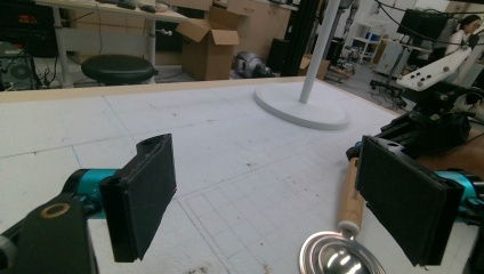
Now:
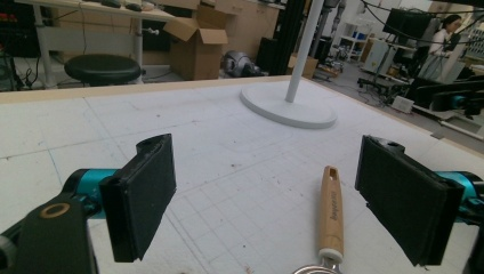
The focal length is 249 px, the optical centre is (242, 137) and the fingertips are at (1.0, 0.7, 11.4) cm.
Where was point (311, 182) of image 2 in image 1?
[326, 182]
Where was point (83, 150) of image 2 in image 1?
[105, 146]
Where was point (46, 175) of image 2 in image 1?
[70, 169]
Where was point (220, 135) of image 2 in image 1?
[236, 134]
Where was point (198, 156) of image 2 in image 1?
[214, 155]
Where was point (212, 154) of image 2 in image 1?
[228, 153]
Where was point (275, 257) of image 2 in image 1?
[293, 255]
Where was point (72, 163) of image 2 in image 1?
[94, 159]
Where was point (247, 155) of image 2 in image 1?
[262, 155]
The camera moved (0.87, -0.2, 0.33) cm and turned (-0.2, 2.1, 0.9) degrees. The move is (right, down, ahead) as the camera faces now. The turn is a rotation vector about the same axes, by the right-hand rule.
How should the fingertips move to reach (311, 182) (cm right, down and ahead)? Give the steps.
Match in image 1: (326, 182)
Lens distortion: small
Corrected for the turn = (326, 182) rotated by (0.2, -2.1, -0.9) degrees = (317, 179)
Disparity in x = 317 - 311 = 6 px, too small to triangulate
Estimated depth ~ 31.5 cm
Right of the camera = (x - centre x) * depth / focal length = (311 - 242) * 31.5 / 249 = 8.7 cm
Down from the camera = (y - centre y) * depth / focal length = (182 - 137) * 31.5 / 249 = 5.7 cm
From the fingertips = (right, down, depth) - fingertips = (8.7, 5.7, 31.5) - (1.0, 0.7, 11.4) = (7.7, 5.0, 20.1) cm
Between the fingers? no
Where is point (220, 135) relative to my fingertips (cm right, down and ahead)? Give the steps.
Match in image 1: (236, 134)
Lens distortion: small
Corrected for the turn = (236, 134) rotated by (0.2, -2.1, -0.9) degrees = (227, 133)
Disparity in x = 227 - 220 = 7 px, too small to triangulate
Estimated depth ~ 37.0 cm
Right of the camera = (x - centre x) * depth / focal length = (220 - 242) * 37.0 / 249 = -3.3 cm
Down from the camera = (y - centre y) * depth / focal length = (135 - 137) * 37.0 / 249 = -0.3 cm
From the fingertips = (right, down, depth) - fingertips = (-3.3, -0.3, 37.0) - (1.0, 0.7, 11.4) = (-4.3, -1.0, 25.6) cm
Between the fingers? no
